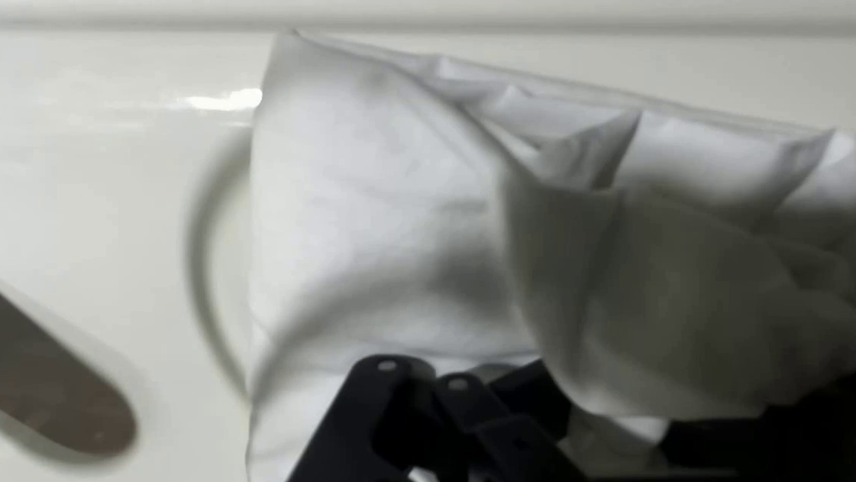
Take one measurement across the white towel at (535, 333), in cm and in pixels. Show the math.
Physical span ≈ 14.4 cm
Edges: (251, 287), (827, 381)
Span in pixels = √((827 − 251)² + (381 − 287)²) = 584 px
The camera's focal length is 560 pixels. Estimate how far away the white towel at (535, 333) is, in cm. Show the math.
Depth = focal length × physical span / span in pixels = 560 × 14.4 / 584 = 13.8 cm
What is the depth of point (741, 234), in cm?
13.9
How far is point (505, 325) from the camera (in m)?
0.15
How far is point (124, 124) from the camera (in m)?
0.14
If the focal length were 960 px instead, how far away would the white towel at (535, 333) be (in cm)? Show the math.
Depth = focal length × physical span / span in pixels = 960 × 14.4 / 584 = 23.7 cm
